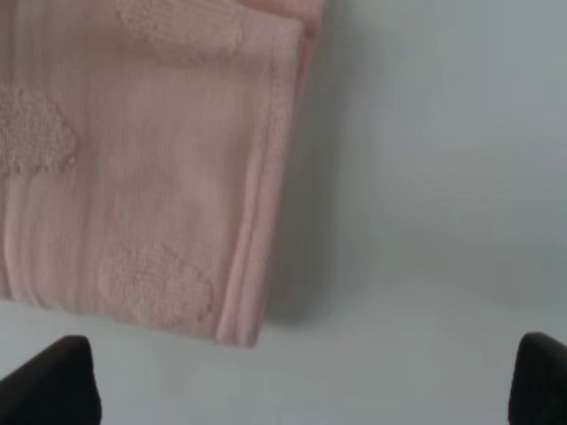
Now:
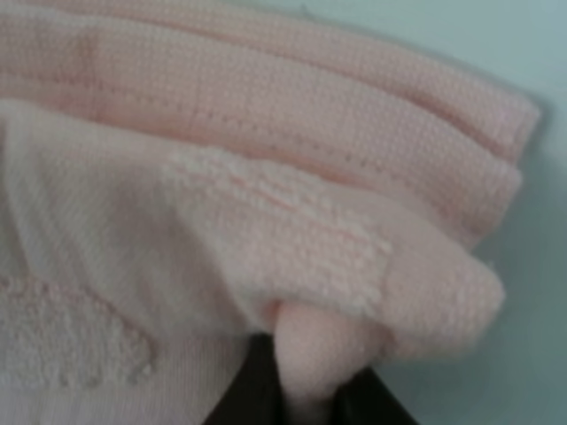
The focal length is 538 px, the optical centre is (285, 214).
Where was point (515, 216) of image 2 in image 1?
[324, 71]
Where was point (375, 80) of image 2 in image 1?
out of view
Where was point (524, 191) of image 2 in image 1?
[328, 55]
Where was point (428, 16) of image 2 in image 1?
out of view
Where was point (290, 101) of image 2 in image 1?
out of view
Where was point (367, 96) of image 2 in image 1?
out of view
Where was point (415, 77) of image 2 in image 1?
out of view
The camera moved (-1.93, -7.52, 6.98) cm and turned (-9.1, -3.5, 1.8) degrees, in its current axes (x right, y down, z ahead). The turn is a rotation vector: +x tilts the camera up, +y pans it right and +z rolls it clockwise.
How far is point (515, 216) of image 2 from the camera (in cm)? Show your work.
Match in image 1: (324, 71)
Lens distortion: small
Corrected for the turn = (324, 71) rotated by (9.1, 3.5, -1.8) degrees = (354, -28)
Disparity in y = -28 − 216 = -244 px
Pixels from centre = -28 − 214 = -242 px
Depth = (focal length × move down − pixels from centre × move ahead) ÷ disparity = (538 × (-7.52) − (-242) × 6.98) ÷ (-244) = (-4045.76 − (-1689.16)) ÷ (-244) = -2356.6 ÷ (-244) = 9.7 cm
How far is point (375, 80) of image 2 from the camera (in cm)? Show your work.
Match in image 1: out of view, so can't triangulate
Estimated depth ≈ 9.1 cm
